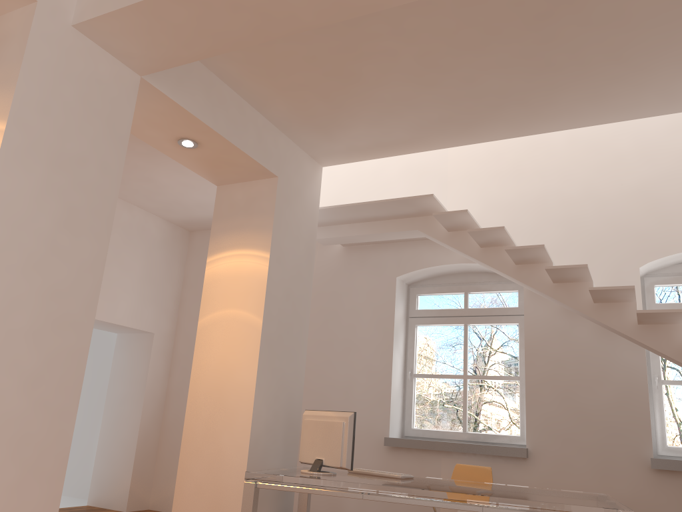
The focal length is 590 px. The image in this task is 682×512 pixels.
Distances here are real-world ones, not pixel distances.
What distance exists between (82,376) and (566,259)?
4.26 metres

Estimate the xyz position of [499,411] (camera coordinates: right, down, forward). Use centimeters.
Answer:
(198, 195, 740)

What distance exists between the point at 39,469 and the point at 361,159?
11.6 ft

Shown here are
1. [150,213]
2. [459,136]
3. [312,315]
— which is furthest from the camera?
[150,213]

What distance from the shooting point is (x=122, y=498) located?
21.7 ft

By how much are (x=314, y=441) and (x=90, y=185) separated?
2.27 metres

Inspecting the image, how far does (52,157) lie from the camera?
2.97 m

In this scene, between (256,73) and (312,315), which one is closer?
(256,73)

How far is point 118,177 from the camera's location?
335 centimetres

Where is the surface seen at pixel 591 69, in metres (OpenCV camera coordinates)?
(1.62, -1.21, 3.83)

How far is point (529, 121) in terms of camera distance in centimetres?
450

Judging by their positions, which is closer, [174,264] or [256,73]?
[256,73]

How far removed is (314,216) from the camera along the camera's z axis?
17.5ft

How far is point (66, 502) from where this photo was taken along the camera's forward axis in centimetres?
838

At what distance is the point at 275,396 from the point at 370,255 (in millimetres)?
2310

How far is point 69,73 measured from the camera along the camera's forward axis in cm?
309

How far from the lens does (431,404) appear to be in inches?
308

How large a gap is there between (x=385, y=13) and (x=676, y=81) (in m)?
2.01

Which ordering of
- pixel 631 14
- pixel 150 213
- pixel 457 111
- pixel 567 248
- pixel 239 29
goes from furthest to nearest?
pixel 150 213, pixel 567 248, pixel 457 111, pixel 631 14, pixel 239 29

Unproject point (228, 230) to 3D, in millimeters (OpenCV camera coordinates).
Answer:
(-942, -214, 4929)

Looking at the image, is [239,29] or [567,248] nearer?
[239,29]

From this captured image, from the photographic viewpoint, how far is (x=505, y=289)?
236 inches

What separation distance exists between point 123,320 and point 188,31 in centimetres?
438
